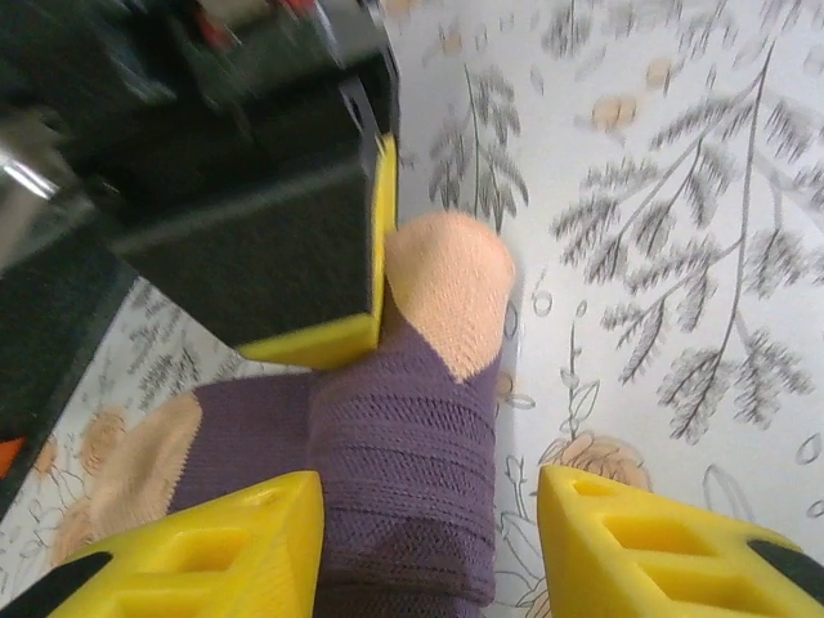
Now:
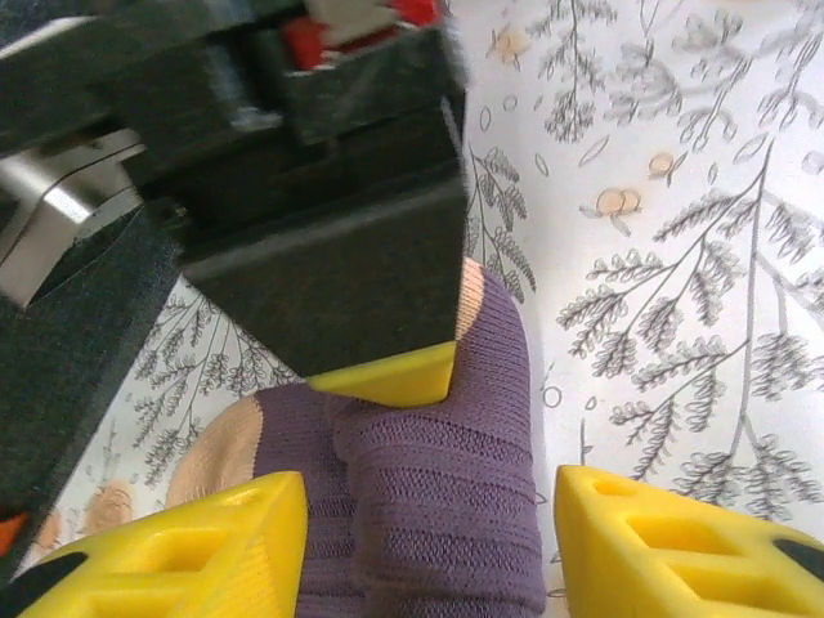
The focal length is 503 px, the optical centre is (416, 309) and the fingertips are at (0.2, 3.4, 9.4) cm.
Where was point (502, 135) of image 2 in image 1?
[498, 53]
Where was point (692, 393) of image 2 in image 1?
[683, 294]
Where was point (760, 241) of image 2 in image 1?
[757, 143]
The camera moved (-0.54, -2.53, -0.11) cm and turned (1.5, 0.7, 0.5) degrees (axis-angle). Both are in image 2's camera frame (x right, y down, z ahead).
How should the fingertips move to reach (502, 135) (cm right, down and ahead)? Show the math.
Match in image 1: (498, 53)
Lens distortion: small
With the camera's turn undone = (498, 53) rotated by (-1.5, -0.7, -0.5) degrees = (489, 69)
Shift in y = 69 - 135 = -66 px
Pixels from centre = 69 - 309 = -240 px
Depth = (focal length * move down - pixels from centre * move ahead) / shift = (503 * (-2.53) - (-240) * (-0.11)) / (-66) = (-1272.59 - 26.4) / (-66) = -1298.99 / (-66) = 19.7 cm
Right of the camera = (x - centre x) * depth / focal length = (502 - 416) * 19.7 / 503 = 3.4 cm
Down from the camera = (y - centre y) * depth / focal length = (135 - 309) * 19.7 / 503 = -6.8 cm
Offset = (right, down, depth) - fingertips = (3.4, -6.8, 19.7) - (0.2, 3.4, 9.4) = (3.2, -10.2, 10.3) cm
Would the fingertips close on that exact spot? no
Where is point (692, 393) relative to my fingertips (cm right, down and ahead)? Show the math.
Match in image 1: (683, 294)
Lens distortion: small
With the camera's turn undone = (683, 294) rotated by (-1.5, -0.7, -0.5) degrees = (675, 305)
Shift in y = 305 - 393 = -88 px
Pixels from centre = 305 - 309 = -4 px
Depth = (focal length * move down - pixels from centre * move ahead) / shift = (503 * (-2.53) - (-4) * (-0.11)) / (-88) = (-1272.59 - 0.44) / (-88) = -1273.03 / (-88) = 14.5 cm
Right of the camera = (x - centre x) * depth / focal length = (692 - 416) * 14.5 / 503 = 8.0 cm
Down from the camera = (y - centre y) * depth / focal length = (393 - 309) * 14.5 / 503 = 2.4 cm
Offset = (right, down, depth) - fingertips = (8.0, 2.4, 14.5) - (0.2, 3.4, 9.4) = (7.8, -1.0, 5.1) cm
Would the fingertips close on that exact spot? no
